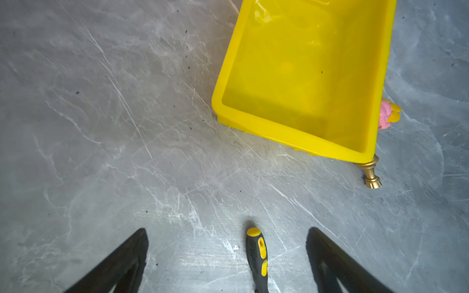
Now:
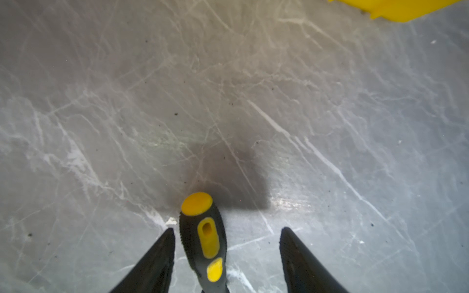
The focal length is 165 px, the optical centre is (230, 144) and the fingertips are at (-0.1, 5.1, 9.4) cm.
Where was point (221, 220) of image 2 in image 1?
[264, 241]
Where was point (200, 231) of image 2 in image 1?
[259, 243]
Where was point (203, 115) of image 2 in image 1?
[252, 191]
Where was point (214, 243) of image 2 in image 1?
[264, 251]
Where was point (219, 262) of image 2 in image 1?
[266, 263]
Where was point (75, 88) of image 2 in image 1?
[199, 182]
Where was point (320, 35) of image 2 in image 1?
[293, 159]
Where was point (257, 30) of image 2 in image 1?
[271, 158]
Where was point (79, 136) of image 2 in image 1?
[196, 203]
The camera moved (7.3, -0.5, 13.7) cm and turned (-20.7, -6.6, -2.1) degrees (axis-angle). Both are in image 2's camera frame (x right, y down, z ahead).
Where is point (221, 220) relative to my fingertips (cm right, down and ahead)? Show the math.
Same point in image 1: (264, 241)
Lens distortion: small
Without the rotation = (264, 241) rotated by (20.7, 6.6, 2.1) degrees = (277, 175)
Shift in x = 277 − 221 = 56 px
Pixels from centre = 277 − 230 = 47 px
Depth = (focal length × move right − pixels from centre × move ahead) / shift = (165 × 7.3 − 47 × 13.7) / 56 = (1204.5 − 643.9) / 56 = 560.6 / 56 = 10.0 cm
Right of the camera ≈ -0.5 cm
Down from the camera ≈ 4.3 cm
From the fingertips = (right, down, depth) − fingertips = (-0.5, 4.3, 10.0) − (-0.1, 5.1, 9.4) = (-0.4, -0.8, 0.6) cm
Between the fingers? maybe
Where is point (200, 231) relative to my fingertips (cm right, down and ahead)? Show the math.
Same point in image 1: (259, 243)
Lens distortion: small
Without the rotation = (259, 243) rotated by (20.7, 6.6, 2.1) degrees = (272, 176)
Shift in x = 272 − 200 = 72 px
Pixels from centre = 272 − 230 = 42 px
Depth = (focal length × move right − pixels from centre × move ahead) / shift = (165 × 7.3 − 42 × 13.7) / 72 = (1204.5 − 575.4) / 72 = 629.1 / 72 = 8.7 cm
Right of the camera ≈ -1.6 cm
Down from the camera ≈ 4.3 cm
From the fingertips = (right, down, depth) − fingertips = (-1.6, 4.3, 8.7) − (-0.1, 5.1, 9.4) = (-1.5, -0.8, -0.7) cm
Between the fingers? maybe
